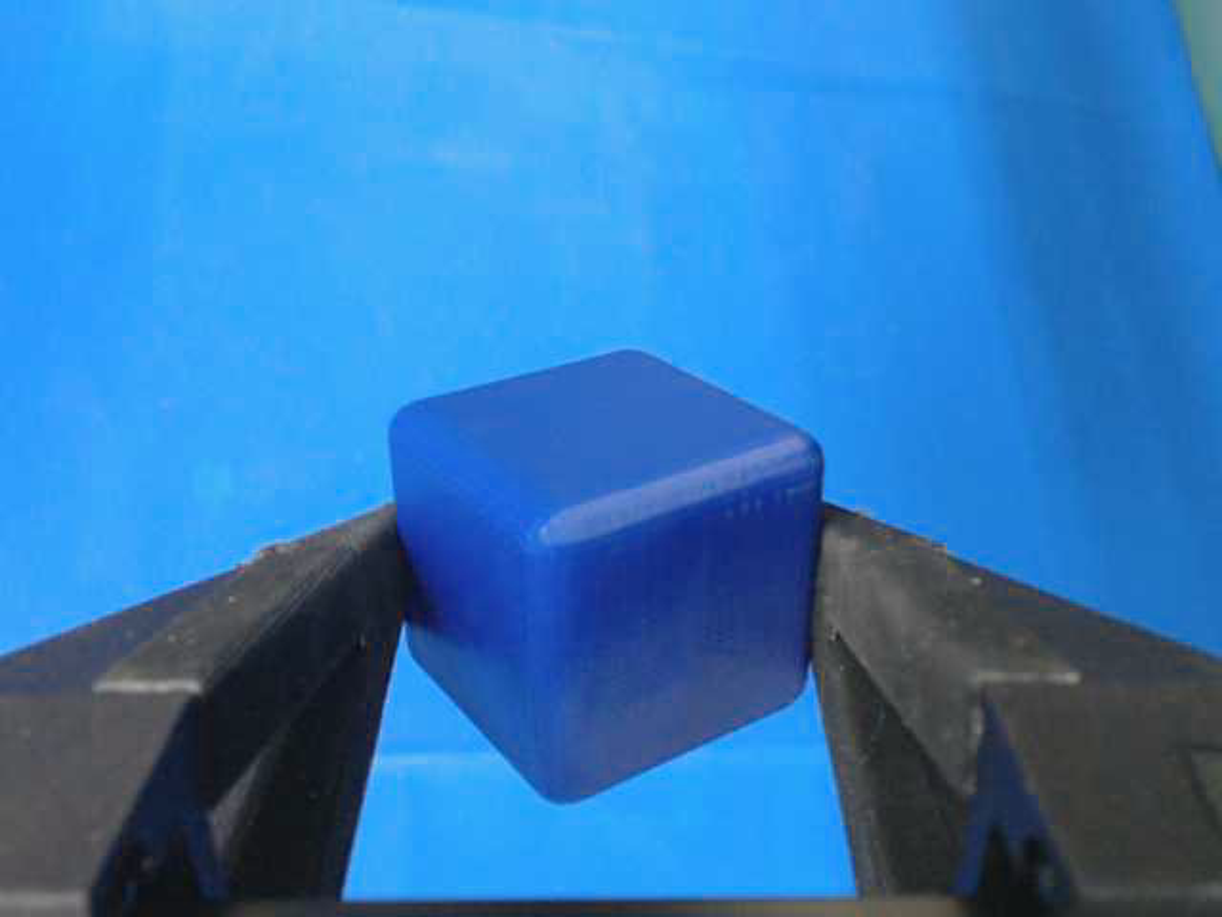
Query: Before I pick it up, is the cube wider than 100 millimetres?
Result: no
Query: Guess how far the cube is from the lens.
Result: around 119 millimetres
